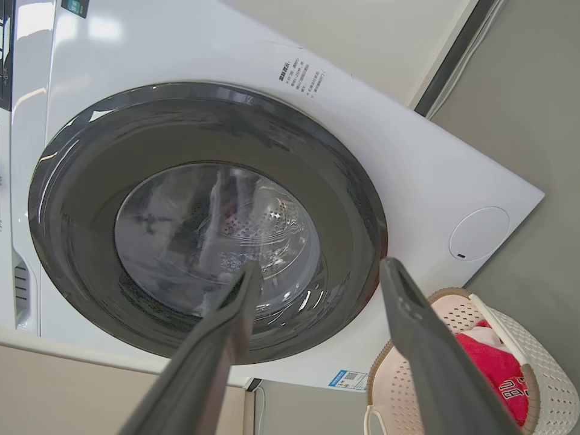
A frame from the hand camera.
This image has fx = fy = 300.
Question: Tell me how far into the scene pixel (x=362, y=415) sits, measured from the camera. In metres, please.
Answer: 0.727 metres.

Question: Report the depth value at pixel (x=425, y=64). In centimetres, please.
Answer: 90.2 centimetres.

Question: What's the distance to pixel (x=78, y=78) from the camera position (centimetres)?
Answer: 37.1 centimetres.

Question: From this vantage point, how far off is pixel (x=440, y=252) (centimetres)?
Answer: 50.7 centimetres.

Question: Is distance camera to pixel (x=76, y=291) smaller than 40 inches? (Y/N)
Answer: Y.

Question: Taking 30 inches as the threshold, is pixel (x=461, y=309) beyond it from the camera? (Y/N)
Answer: N.

